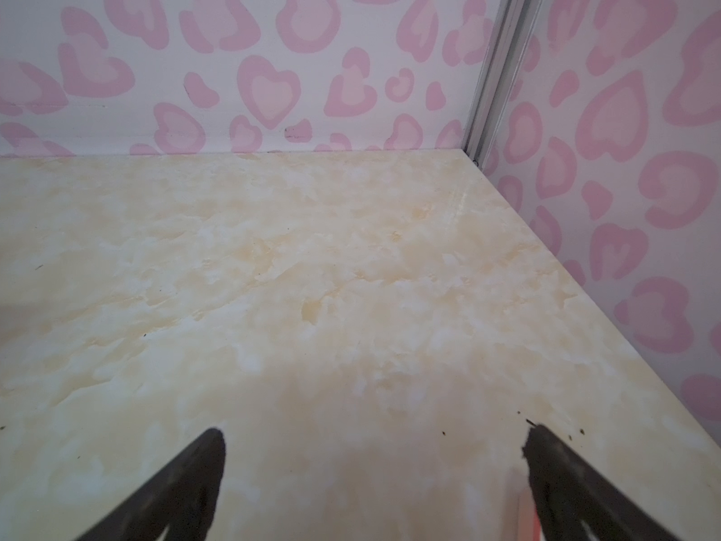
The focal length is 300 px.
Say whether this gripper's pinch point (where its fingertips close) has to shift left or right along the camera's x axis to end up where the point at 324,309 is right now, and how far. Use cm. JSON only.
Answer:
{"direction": "left", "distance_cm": 3.0}

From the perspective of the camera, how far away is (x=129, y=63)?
33.8 cm

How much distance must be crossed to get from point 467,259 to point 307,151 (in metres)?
0.28

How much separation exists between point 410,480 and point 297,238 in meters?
0.20

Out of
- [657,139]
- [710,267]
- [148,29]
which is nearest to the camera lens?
[710,267]

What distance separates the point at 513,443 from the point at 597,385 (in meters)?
0.08

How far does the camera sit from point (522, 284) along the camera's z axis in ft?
0.87

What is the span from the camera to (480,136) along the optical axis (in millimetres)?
447

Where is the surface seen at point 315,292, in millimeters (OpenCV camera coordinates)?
(-35, 17, 243)

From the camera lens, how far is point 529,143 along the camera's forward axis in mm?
385

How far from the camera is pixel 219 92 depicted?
14.57 inches

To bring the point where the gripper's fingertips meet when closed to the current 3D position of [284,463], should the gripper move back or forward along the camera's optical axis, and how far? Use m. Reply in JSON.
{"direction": "forward", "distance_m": 0.070}

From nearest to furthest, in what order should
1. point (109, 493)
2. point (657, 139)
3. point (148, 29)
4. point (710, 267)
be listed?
point (109, 493)
point (710, 267)
point (657, 139)
point (148, 29)

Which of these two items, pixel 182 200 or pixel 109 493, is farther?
pixel 182 200

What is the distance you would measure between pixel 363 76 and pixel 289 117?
10.8cm

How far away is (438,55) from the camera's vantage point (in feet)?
1.27

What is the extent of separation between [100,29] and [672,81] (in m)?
0.53

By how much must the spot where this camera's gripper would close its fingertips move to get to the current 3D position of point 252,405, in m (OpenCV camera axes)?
(-0.067, 0.025, 0.089)

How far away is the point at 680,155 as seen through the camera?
0.777ft

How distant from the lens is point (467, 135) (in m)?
0.46

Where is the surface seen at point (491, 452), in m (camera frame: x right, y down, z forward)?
(0.077, 0.099, 0.173)

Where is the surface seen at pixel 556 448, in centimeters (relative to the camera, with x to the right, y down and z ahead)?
(5.1, 4.3, 7.7)

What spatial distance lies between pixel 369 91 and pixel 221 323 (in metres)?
0.33

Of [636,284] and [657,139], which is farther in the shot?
[636,284]

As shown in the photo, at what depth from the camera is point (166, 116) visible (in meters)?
0.38

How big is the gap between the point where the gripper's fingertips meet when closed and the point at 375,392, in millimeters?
101
